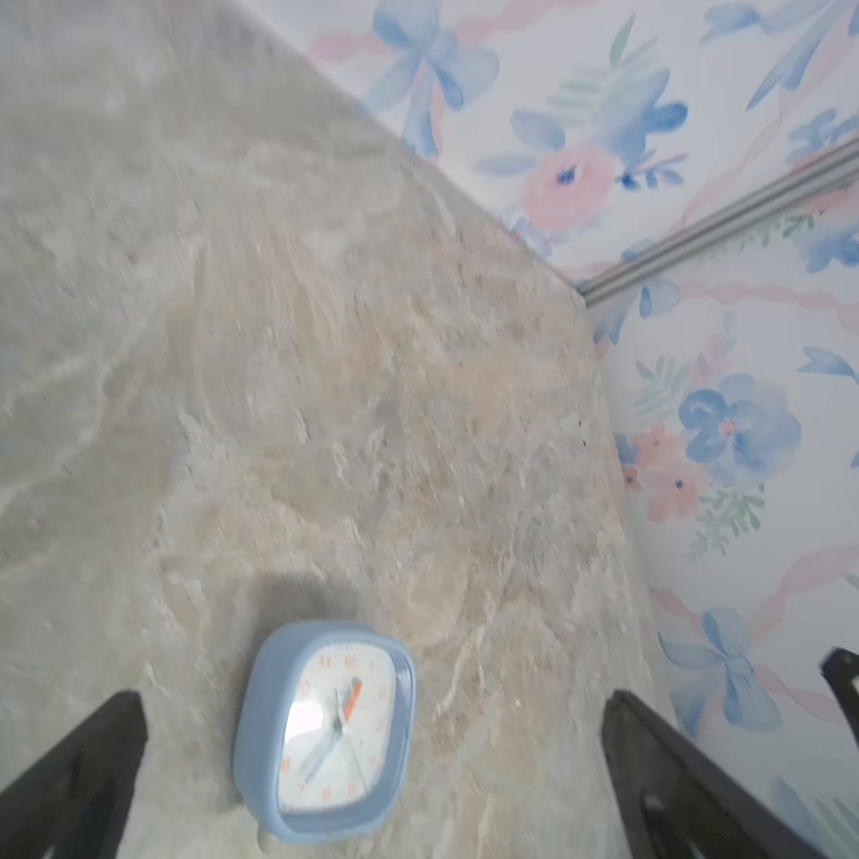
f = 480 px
Prompt: In the wrist-mounted camera's picture, how far above or below the tool's aim does the blue alarm appear in mm?
Response: Just 149 millimeters down.

